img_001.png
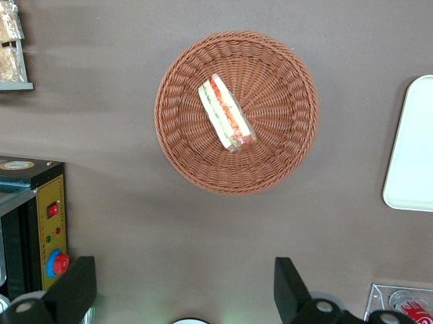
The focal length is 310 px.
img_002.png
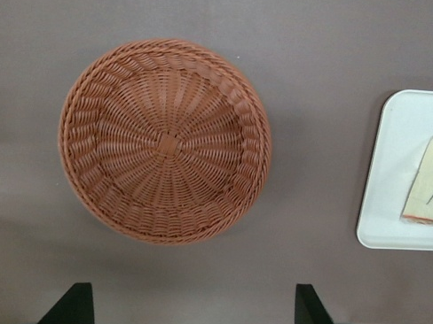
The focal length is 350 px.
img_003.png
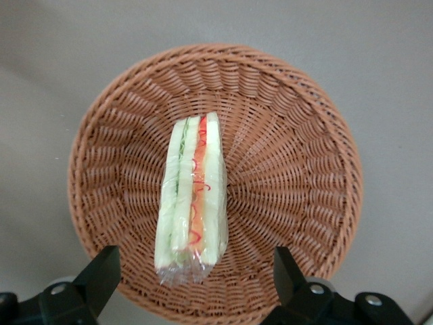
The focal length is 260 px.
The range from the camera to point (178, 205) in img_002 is 55 cm.
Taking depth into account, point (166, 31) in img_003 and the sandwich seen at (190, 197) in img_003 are 19 cm apart.
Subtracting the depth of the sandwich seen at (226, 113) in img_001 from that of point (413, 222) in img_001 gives 14 cm.
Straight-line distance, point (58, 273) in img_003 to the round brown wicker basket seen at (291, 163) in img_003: 33 cm.
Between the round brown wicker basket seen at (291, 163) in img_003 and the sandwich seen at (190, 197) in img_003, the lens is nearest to the sandwich.
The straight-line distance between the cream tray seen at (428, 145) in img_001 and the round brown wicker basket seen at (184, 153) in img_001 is 48 cm.
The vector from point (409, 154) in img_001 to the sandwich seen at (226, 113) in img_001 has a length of 39 cm.
